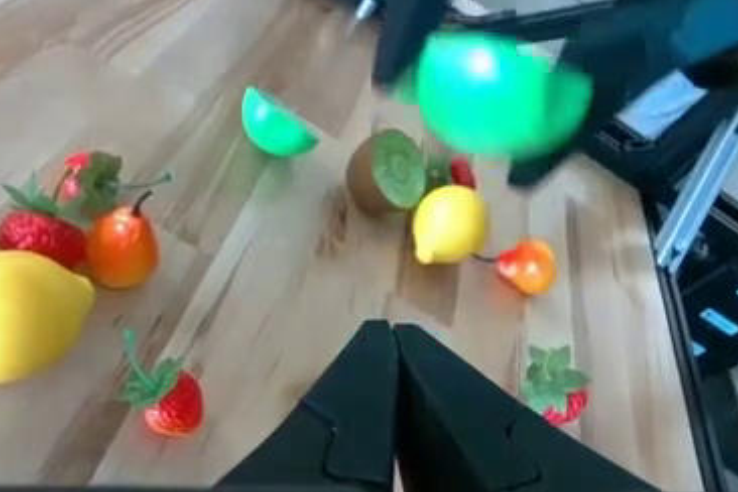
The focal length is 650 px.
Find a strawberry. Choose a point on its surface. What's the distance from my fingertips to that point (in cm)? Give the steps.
Where the fingertips would meet: pixel (386, 361), depth ≈ 11.0 cm
Strawberry: pixel (164, 390), depth ≈ 23.7 cm
Forward = object depth - fingertip depth = 23.7 - 11.0 = 12.7 cm
Right of the fingertips ≈ -6.9 cm
Down from the fingertips ≈ 3.3 cm
Distance = √(forward² + right² + down²) = √(12.7² + (-6.9)² + 3.3²) = 14.8 cm
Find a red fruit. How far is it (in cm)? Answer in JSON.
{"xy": [458, 168], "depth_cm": 41.3}
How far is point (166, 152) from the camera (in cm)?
33.7
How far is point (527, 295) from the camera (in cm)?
41.5
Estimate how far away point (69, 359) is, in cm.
24.2
